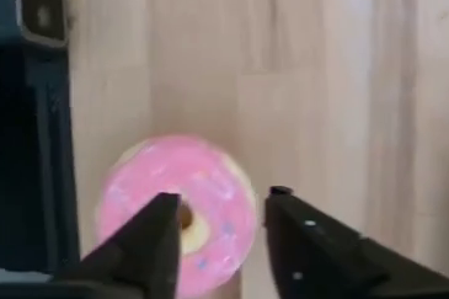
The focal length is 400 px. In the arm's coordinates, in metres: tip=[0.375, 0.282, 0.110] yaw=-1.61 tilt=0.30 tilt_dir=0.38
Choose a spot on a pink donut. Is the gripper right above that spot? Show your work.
Pink donut: at (175, 164)
Spot straight below the gripper: (228, 154)
Gap right in the picture ≈ -0.025 m
Gap up in the picture ≈ -0.004 m
Picture right, in the arm's axes = (cos(yaw), sin(yaw)) = (cos(-1.61), sin(-1.61)) = (-0.039, -0.999)
Picture up, in the arm's axes = (-sin(yaw), cos(yaw)) = (0.999, -0.039)
Move = gap right × picture right + gap up × picture up = -0.025 × (-0.039, -0.999) + (-0.004) × (0.999, -0.039) = (-0.003, 0.025) m
Target = tip + move = (0.375, 0.282) + (-0.003, 0.025) = (0.372, 0.307) m
Length of the move = √((-0.003)² + 0.025²) = 0.025 m
Lined up (within 0.02 m)? 0.025 ≥ 0.02, so no
